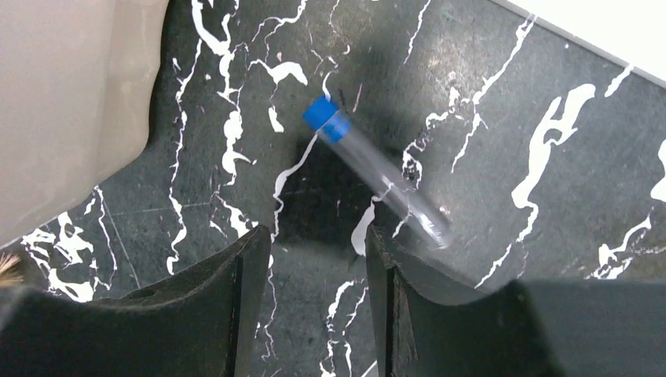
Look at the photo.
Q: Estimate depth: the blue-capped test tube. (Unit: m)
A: Roughly 0.140 meters from the viewpoint.
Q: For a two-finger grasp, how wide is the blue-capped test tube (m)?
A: Something like 0.013 meters.
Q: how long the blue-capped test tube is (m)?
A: That's around 0.087 meters.
